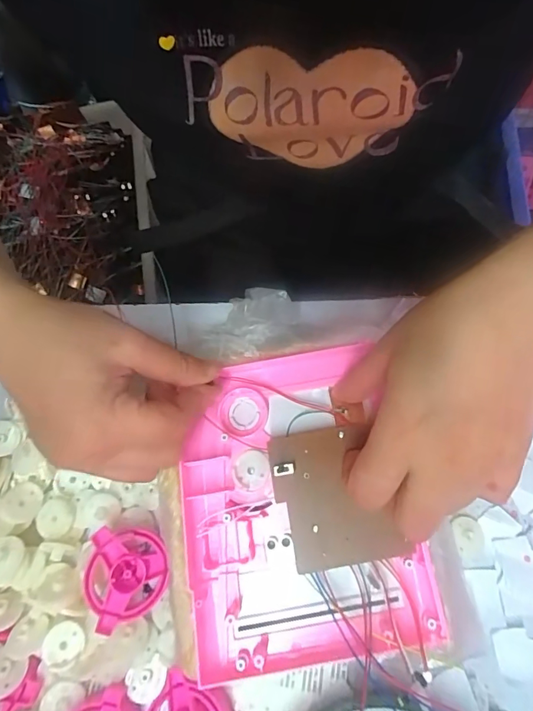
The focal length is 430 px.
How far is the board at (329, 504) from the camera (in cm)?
25.0
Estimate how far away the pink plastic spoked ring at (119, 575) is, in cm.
26.0
